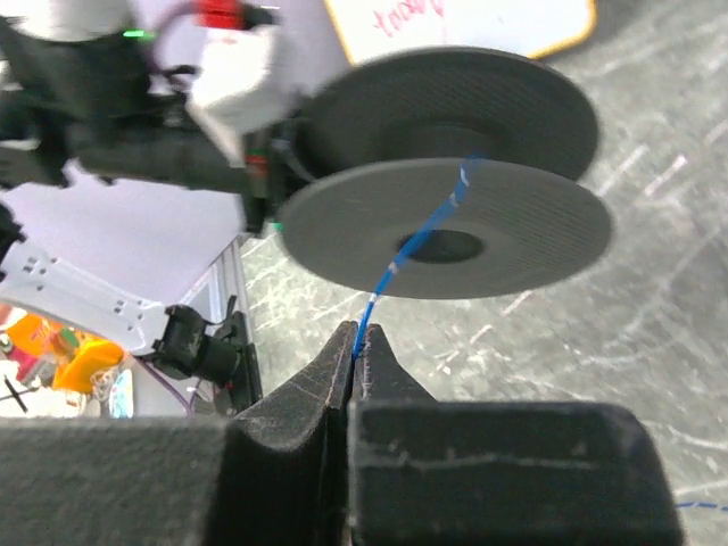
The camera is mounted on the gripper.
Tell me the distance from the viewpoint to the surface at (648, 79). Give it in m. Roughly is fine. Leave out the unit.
0.48
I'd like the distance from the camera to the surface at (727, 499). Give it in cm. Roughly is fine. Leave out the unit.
30
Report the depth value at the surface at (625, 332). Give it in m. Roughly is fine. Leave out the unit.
0.39
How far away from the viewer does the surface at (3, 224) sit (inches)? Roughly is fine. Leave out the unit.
20
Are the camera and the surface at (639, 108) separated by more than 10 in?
yes
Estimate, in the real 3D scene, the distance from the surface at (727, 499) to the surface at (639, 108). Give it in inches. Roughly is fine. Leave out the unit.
14
